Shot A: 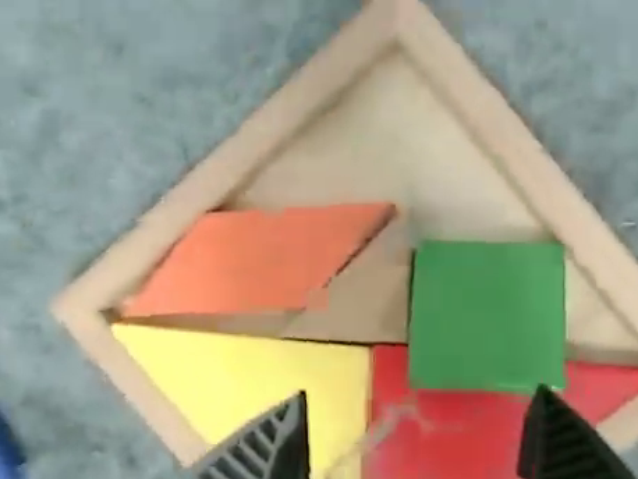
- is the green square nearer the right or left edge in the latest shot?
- Right
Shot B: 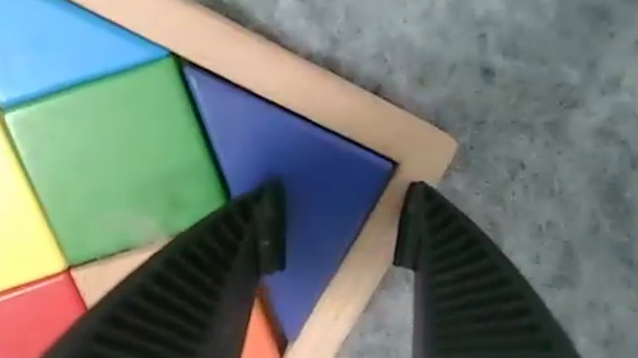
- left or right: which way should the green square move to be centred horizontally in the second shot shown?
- Right
